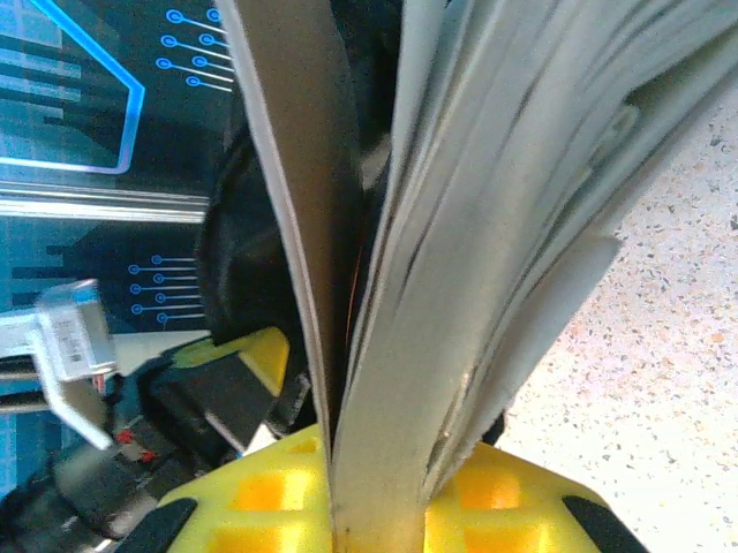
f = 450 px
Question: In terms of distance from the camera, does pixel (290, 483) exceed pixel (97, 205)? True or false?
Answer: False

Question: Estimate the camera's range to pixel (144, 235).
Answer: Around 83.2 cm

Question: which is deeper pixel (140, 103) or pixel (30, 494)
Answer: Pixel (140, 103)

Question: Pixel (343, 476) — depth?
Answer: Around 6.2 cm

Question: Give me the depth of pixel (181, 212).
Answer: Around 86.5 cm

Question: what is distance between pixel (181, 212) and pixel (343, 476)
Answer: Around 89.4 cm

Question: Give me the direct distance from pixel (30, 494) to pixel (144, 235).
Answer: Around 68.9 cm

